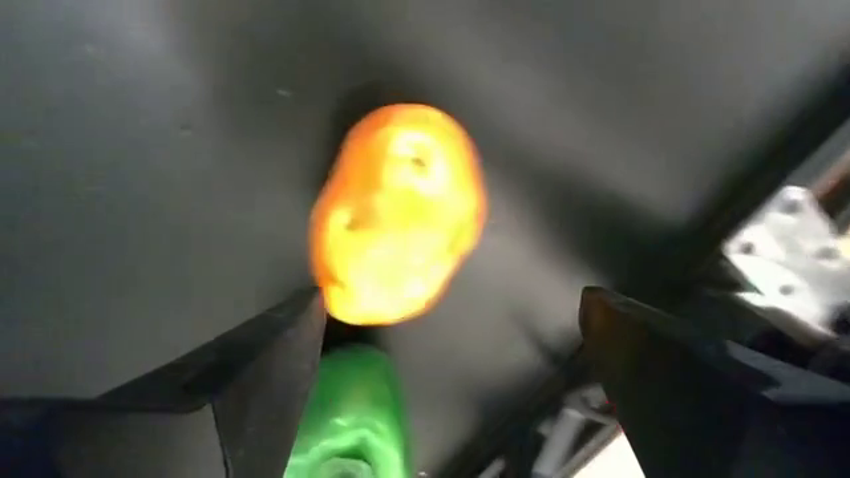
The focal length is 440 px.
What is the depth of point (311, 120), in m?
0.193
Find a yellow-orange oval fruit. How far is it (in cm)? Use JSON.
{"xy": [400, 210], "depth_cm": 16.5}
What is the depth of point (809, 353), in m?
0.199
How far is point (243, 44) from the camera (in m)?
0.175
